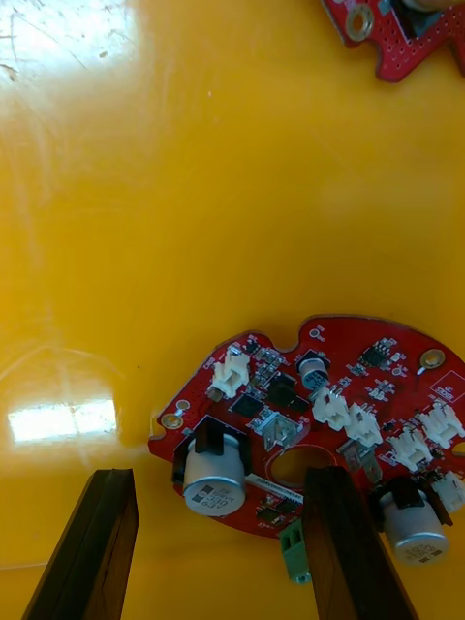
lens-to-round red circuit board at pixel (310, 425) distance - 104 mm
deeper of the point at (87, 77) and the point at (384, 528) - the point at (384, 528)
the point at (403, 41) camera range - 77 mm
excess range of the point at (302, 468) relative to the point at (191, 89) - 36 mm
